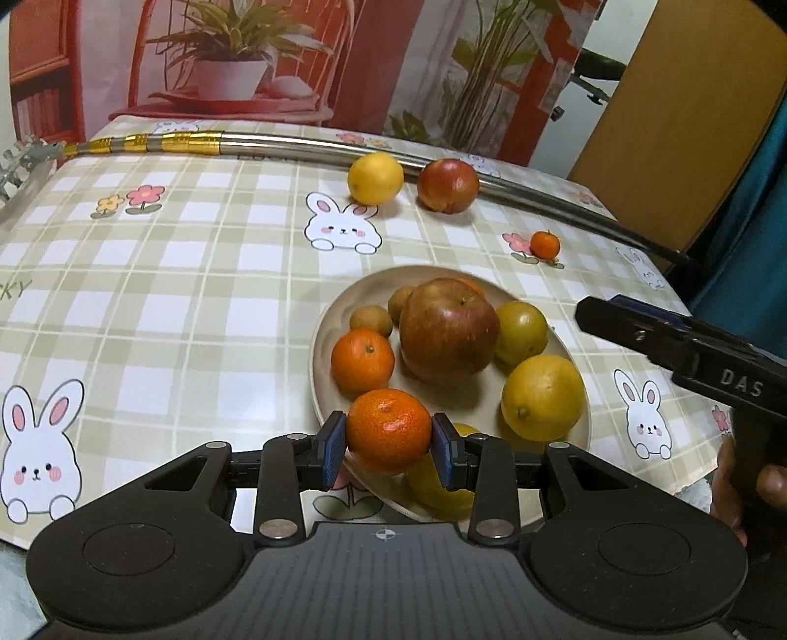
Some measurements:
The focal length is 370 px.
Q1. How far off is the long metal rod at (209, 143) from the large red apple at (449, 327) in cm? Reply in plain English.
A1. They're about 35.7 cm apart.

Q2. Is the large red apple at (449, 327) more than 10 cm in width? Write 1 for yes and 0 for no.
A2. 0

Q3. distance from camera to the tiny orange at (362, 356) in cm? Reply in plain English.
A3. It's 20.6 cm away.

Q4. Please identify which of the long metal rod and the large red apple at (449, 327) is nearest the camera. Reply in plain English.
A4. The large red apple is the nearer one.

